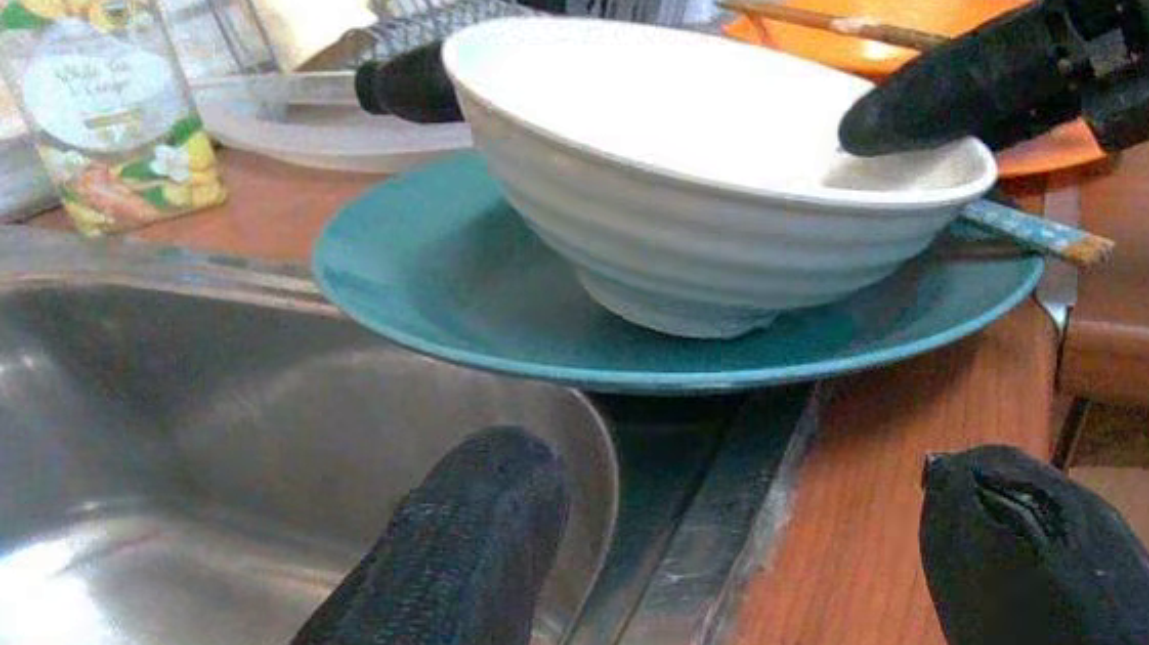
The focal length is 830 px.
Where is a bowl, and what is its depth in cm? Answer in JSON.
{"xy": [767, 211], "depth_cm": 18.3}
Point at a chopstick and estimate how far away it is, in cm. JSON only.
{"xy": [867, 27], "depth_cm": 38.2}
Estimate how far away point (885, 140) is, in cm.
26.5
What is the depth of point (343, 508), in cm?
38.3
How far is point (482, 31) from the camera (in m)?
0.25
